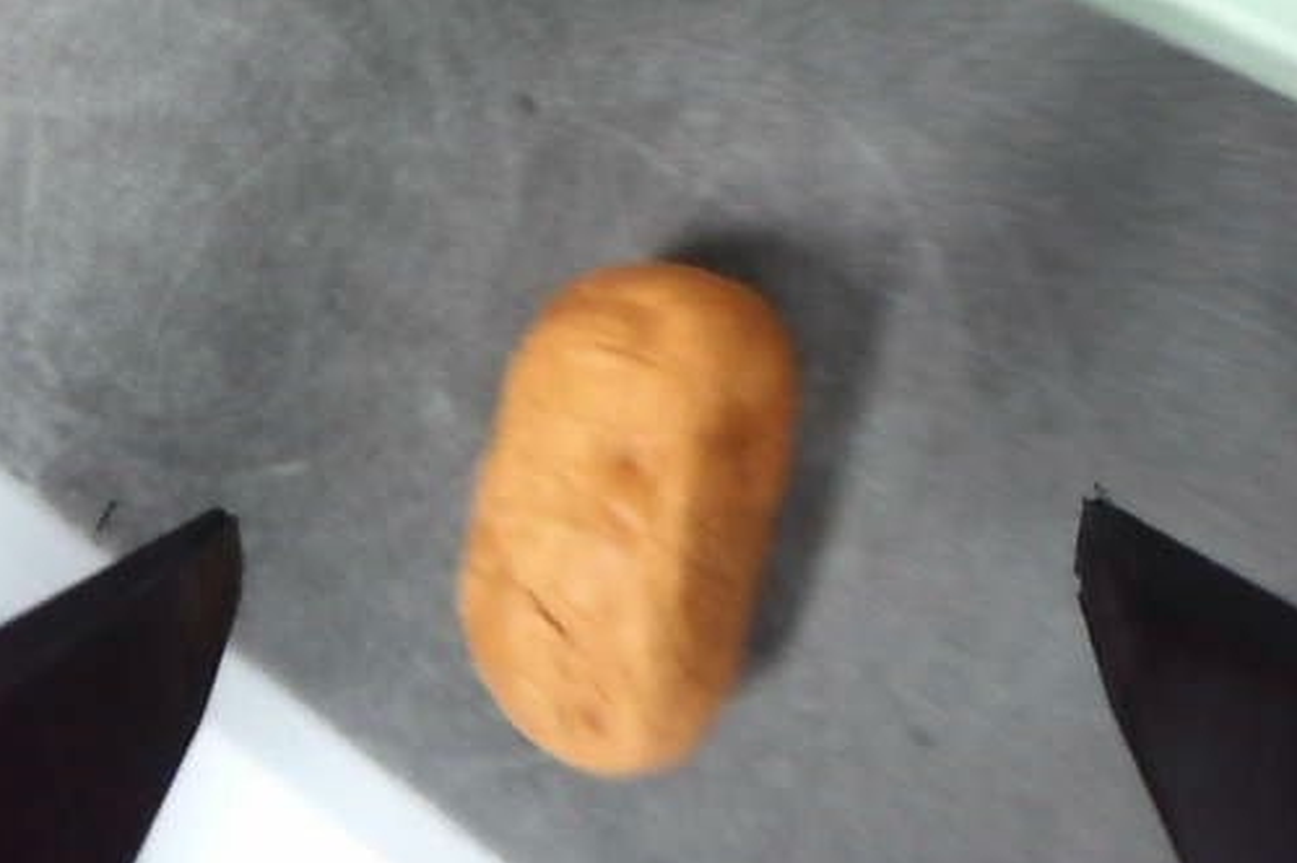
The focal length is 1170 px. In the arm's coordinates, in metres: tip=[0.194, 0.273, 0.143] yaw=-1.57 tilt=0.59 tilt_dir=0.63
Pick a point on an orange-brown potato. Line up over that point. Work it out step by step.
Orange-brown potato: at (632, 510)
Where the gripper would land: (871, 472)
Error right in the picture ≈ -0.029 m
Error up in the picture ≈ -0.004 m
Picture right, in the arm's axes = (cos(yaw), sin(yaw)) = (cos(-1.57), sin(-1.57)) = (0.001, -1.000)
Picture up, in the arm's axes = (-sin(yaw), cos(yaw)) = (1.000, 0.001)
Move = error right × picture right + error up × picture up = -0.029 × (0.001, -1.000) + (-0.004) × (1.000, 0.001) = (-0.004, 0.029) m
Goal = tip + move = (0.194, 0.273) + (-0.004, 0.029) = (0.190, 0.302) m
Length of the move = √((-0.004)² + 0.029²) = 0.029 m
Already lined up (within 0.02 m)? 0.029 ≥ 0.02, so no
